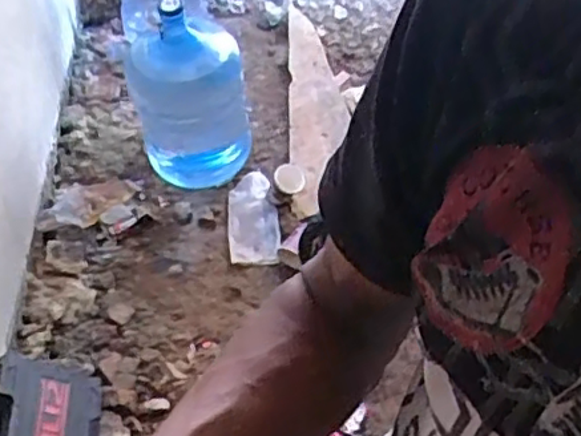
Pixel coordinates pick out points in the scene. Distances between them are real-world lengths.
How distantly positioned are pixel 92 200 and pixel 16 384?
1.908ft

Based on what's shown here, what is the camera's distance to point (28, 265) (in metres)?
1.670

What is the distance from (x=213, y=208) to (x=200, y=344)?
1.260 feet

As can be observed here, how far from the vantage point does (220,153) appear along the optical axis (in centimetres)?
183.0

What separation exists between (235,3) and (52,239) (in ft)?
3.037

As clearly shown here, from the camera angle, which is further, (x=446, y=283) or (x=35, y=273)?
(x=35, y=273)

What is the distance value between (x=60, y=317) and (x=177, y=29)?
26.33 inches

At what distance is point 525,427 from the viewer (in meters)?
0.273

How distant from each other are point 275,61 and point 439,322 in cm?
189.5

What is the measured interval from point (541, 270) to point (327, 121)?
66.37 inches

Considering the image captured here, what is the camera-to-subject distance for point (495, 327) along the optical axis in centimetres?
27.7

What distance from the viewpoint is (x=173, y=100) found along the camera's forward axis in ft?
5.502

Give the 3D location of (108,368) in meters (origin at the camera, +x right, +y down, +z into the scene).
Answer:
(-0.379, 0.314, 1.567)

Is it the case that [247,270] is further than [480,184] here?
Yes

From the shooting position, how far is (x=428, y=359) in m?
0.312

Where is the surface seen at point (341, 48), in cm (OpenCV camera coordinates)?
(14.0, -47.1, 212.4)

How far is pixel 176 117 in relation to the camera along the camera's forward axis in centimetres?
172.7

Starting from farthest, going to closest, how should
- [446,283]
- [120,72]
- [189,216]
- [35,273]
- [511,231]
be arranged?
1. [120,72]
2. [189,216]
3. [35,273]
4. [446,283]
5. [511,231]

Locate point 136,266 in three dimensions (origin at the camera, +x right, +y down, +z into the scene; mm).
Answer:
(-356, 112, 1741)

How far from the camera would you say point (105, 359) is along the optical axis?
157.8cm

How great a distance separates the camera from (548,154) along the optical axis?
9.68 inches

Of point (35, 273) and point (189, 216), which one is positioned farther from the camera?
point (189, 216)

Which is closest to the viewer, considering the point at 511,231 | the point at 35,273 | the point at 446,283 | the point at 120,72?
the point at 511,231
